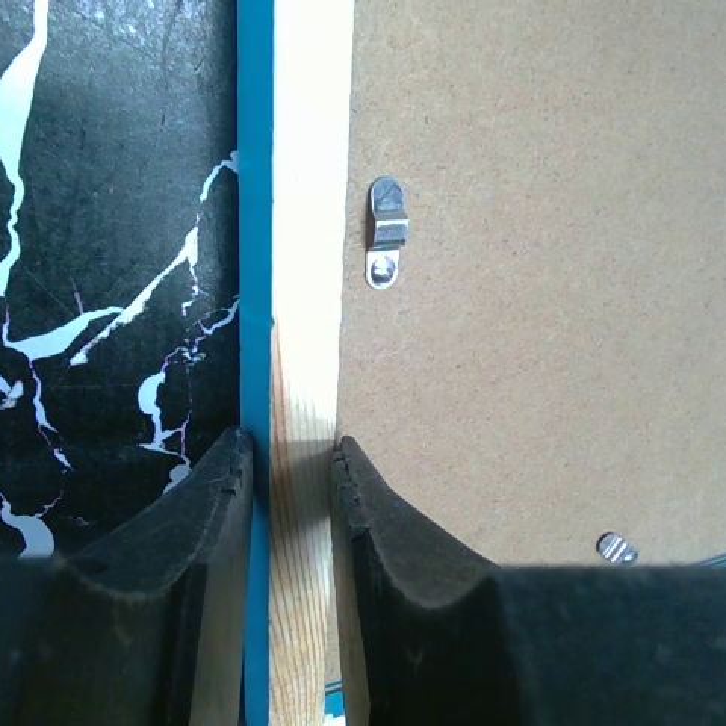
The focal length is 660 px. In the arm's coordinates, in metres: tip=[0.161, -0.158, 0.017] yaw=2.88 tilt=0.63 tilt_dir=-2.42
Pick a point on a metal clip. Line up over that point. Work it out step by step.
Metal clip: at (390, 220)
Going straight down, the gripper lands at: (290, 446)
Offset right in the image ≈ 0.022 m
Offset up in the image ≈ 0.050 m
Image right, in the arm's axes = (cos(yaw), sin(yaw)) = (cos(2.88), sin(2.88)) = (-0.966, 0.259)
Image up, in the arm's axes = (-sin(yaw), cos(yaw)) = (-0.259, -0.966)
Move = offset right × image right + offset up × image up = 0.022 × (-0.966, 0.259) + 0.050 × (-0.259, -0.966) = (-0.034, -0.043) m
New position = tip + move = (0.161, -0.158) + (-0.034, -0.043) = (0.127, -0.201) m
Length of the move = √((-0.034)² + (-0.043)²) = 0.055 m
Lined up before moving (within 0.02 m)? 0.055 ≥ 0.02, so no
